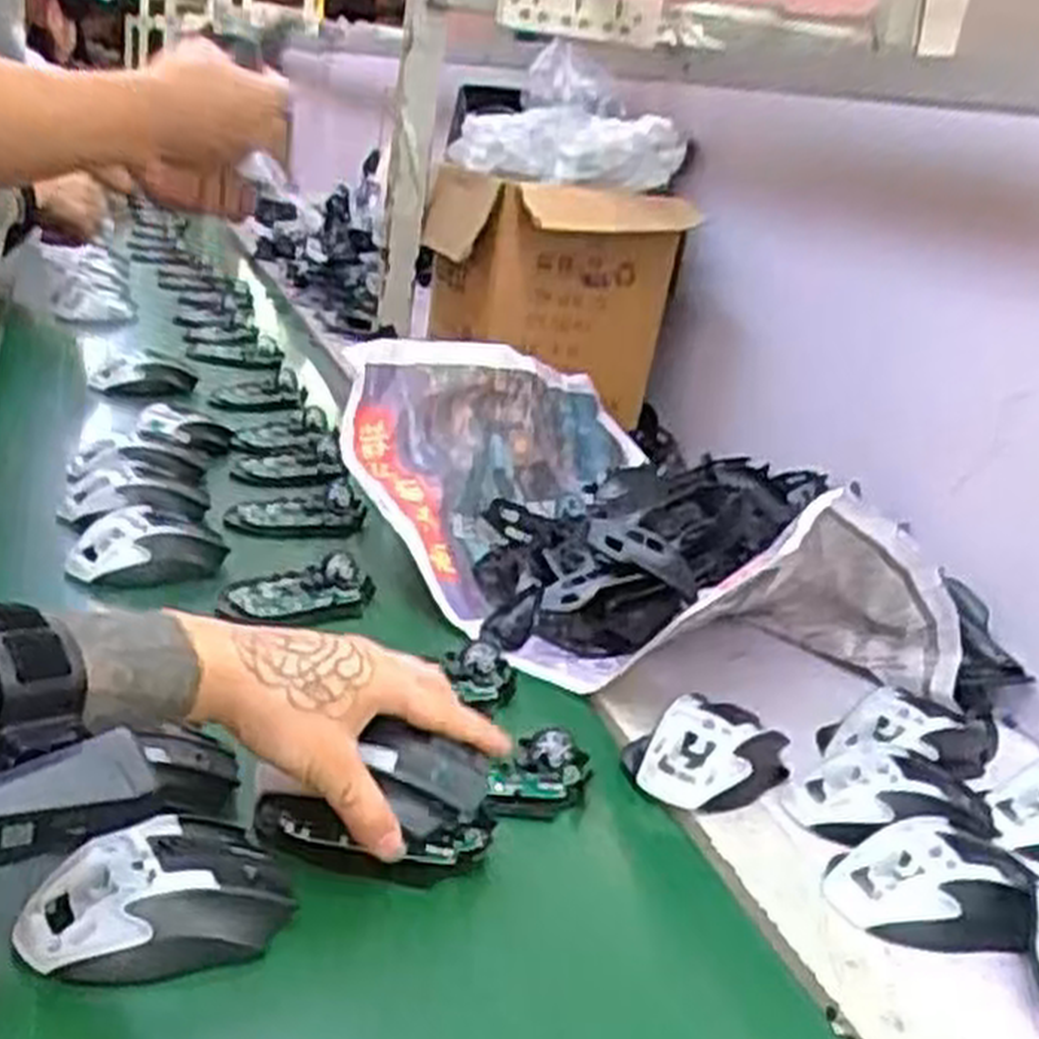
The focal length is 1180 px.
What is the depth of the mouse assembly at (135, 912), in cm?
49.9
